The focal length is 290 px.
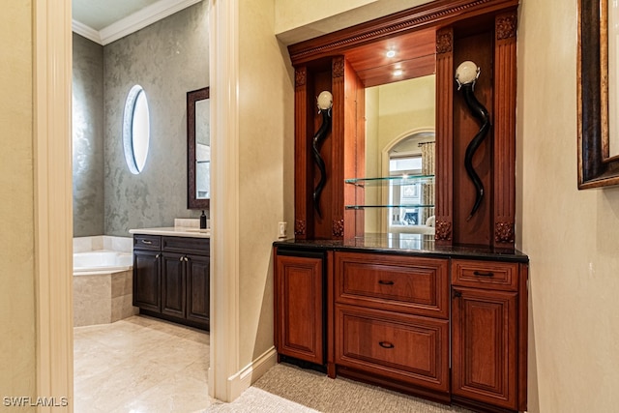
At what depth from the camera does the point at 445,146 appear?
6.72ft

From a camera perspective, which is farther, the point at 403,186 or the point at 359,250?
the point at 403,186

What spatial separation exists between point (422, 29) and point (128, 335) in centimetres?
367

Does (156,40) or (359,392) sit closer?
(359,392)

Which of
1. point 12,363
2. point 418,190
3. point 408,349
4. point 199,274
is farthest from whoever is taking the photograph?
point 199,274

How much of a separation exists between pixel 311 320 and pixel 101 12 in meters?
4.68

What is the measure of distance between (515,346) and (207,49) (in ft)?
12.9

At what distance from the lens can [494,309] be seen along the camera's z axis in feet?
5.24

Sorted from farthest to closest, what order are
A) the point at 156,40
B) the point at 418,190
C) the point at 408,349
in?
the point at 156,40
the point at 418,190
the point at 408,349

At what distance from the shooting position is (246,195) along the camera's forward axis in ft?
6.51

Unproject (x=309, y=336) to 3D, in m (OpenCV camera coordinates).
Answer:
(0.00, 0.95, 2.11)

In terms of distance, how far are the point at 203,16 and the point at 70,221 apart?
332 centimetres

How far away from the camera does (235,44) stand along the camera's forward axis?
6.16ft

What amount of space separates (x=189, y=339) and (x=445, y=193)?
260cm

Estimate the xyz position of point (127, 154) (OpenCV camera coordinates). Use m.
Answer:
(-2.57, -0.74, 4.07)

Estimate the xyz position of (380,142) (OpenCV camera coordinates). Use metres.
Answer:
(0.63, -0.56, 2.54)

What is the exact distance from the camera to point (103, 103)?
4.29 metres

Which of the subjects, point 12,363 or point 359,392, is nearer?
point 12,363

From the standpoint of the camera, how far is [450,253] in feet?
5.57

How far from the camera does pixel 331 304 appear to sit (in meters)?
2.04

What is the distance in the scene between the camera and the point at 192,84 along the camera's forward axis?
3500 mm

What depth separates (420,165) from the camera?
2344 millimetres

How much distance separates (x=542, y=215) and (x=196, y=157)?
329 cm
